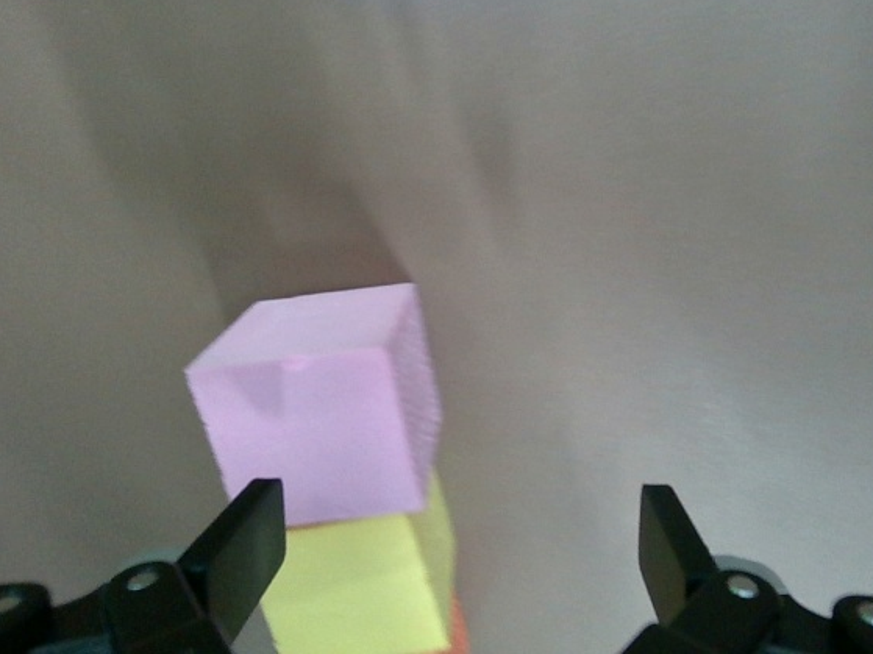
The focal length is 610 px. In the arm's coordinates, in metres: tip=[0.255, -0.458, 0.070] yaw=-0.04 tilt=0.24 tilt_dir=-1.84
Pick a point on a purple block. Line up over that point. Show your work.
Purple block: pixel (314, 392)
Where the gripper would land: (486, 379)
Gap right in the picture ≈ -0.046 m
Gap up in the picture ≈ 0.024 m (measured parallel to the ground, though from here the point appears below the landing spot)
Picture right, in the arm's axes = (cos(yaw), sin(yaw)) = (cos(-0.04), sin(-0.04)) = (0.999, -0.040)
Picture up, in the arm's axes = (-sin(yaw), cos(yaw)) = (0.040, 0.999)
Move = gap right × picture right + gap up × picture up = -0.046 × (0.999, -0.040) + 0.024 × (0.040, 0.999) = (-0.045, 0.026) m
Target = tip + move = (0.255, -0.458) + (-0.045, 0.026) = (0.210, -0.432) m
Distance to move = √((-0.045)² + 0.026²) = 0.052 m
Lined up before moving (within 0.02 m)? 0.052 ≥ 0.02, so no
